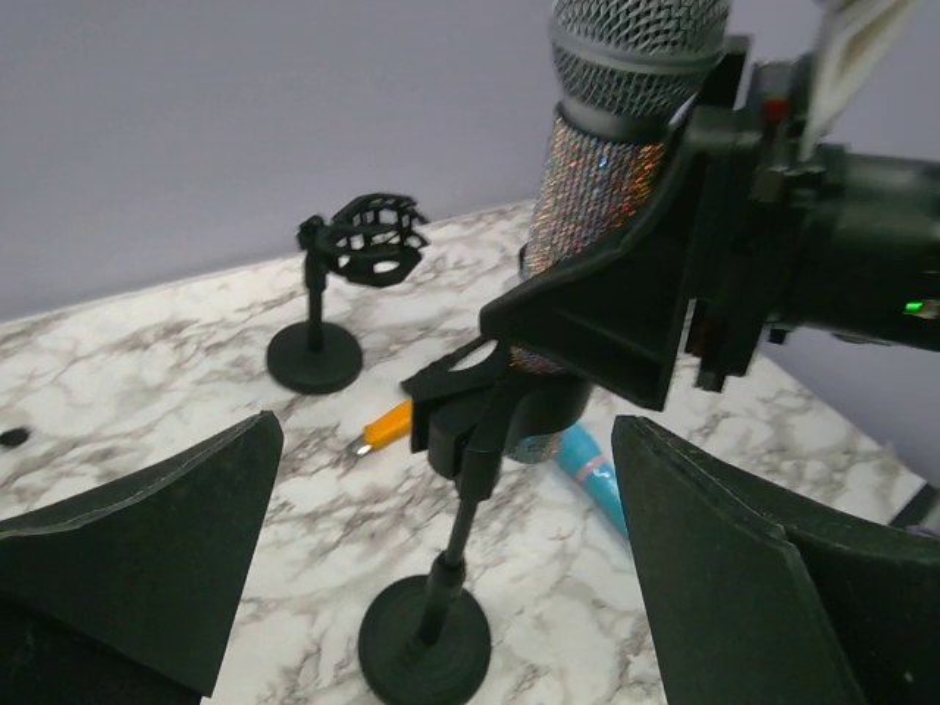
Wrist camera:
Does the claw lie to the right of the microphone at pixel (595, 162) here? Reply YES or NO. NO
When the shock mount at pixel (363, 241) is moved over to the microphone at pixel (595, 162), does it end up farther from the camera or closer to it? closer
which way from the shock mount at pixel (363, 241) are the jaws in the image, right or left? right
